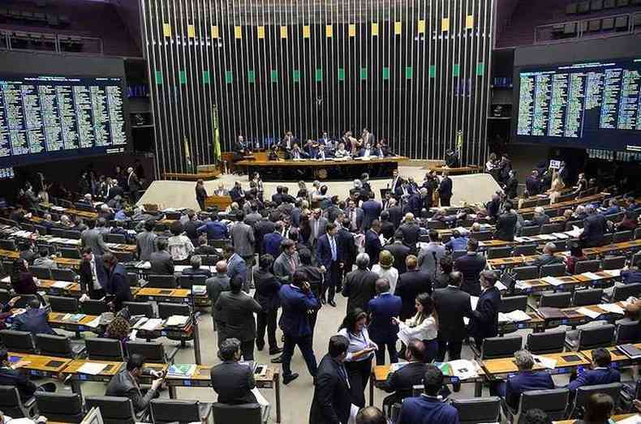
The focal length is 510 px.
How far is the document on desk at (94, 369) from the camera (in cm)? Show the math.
Opposite edges: (77, 370), (107, 365)
Physical span ≈ 31.9 cm
Span in the image = √((107 - 77)² + (370 - 365)²) = 30 px
Distance from the camera = focal length × physical span / span in the image = 510 × 31.9 / 30 = 542.3 cm
